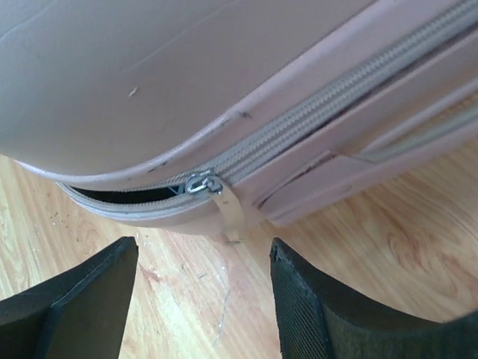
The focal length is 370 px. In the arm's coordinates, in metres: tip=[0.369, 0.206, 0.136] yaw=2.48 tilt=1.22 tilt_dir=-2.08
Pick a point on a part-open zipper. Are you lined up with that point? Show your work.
Part-open zipper: pixel (318, 114)
Going straight down, the gripper lands at: (272, 276)
Gap right in the picture ≈ 0.054 m
Gap up in the picture ≈ 0.030 m
Picture right, in the arm's axes = (cos(yaw), sin(yaw)) = (cos(2.48), sin(2.48)) = (-0.789, 0.614)
Picture up, in the arm's axes = (-sin(yaw), cos(yaw)) = (-0.614, -0.789)
Move = gap right × picture right + gap up × picture up = 0.054 × (-0.789, 0.614) + 0.030 × (-0.614, -0.789) = (-0.061, 0.009) m
Target = tip + move = (0.369, 0.206) + (-0.061, 0.009) = (0.308, 0.215) m
Length of the move = √((-0.061)² + 0.009²) = 0.062 m
Lined up (within 0.02 m)? 0.062 ≥ 0.02, so no
